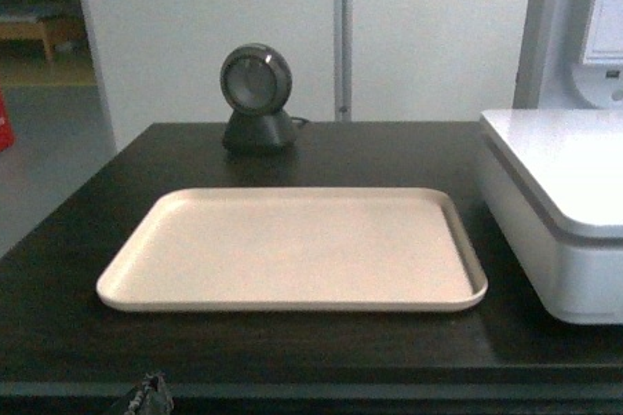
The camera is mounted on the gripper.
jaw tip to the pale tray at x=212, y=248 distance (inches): 17
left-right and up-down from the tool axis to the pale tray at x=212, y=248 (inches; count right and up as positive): (-5, -7)
